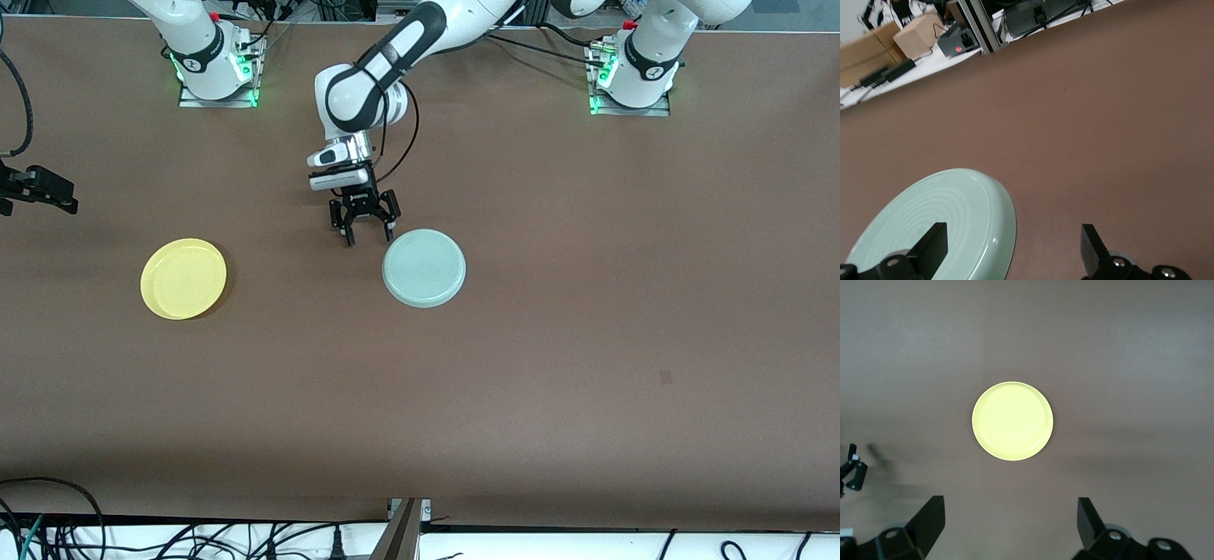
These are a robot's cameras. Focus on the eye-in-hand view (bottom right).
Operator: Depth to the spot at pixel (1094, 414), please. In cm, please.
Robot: About 52.4 cm.
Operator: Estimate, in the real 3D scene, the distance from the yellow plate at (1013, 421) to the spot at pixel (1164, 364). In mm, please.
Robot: About 363 mm.
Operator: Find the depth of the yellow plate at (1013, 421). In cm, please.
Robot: About 52.5 cm.
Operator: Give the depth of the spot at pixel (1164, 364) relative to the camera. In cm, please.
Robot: About 50.1 cm.
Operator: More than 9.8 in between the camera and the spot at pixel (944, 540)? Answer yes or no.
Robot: Yes.
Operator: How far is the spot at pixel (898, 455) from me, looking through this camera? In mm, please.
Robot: About 544 mm.
